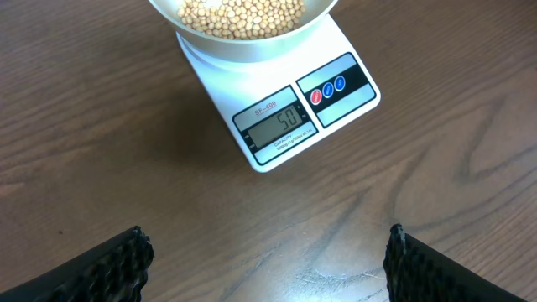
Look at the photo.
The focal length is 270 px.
Range to the white scale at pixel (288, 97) (millimeters)? No need to be exact. Reply in plain English.
About 271 mm from the camera.
Range to the display at pixel (286, 120) (millimeters)? No need to be exact. Reply in plain English.
About 269 mm from the camera.
Can you confirm the jaws are lined up with the display at pixel (286, 120) to within 50 mm?
yes
Should the end effector go left or right so it's aligned with the white scale? Reply in plain English.
Right, judging by the image.
Along the gripper frame's vertical axis, how far is the white scale from where the gripper points (millimeters)? No need to be exact. Reply in plain English.
Should be 1 mm up.
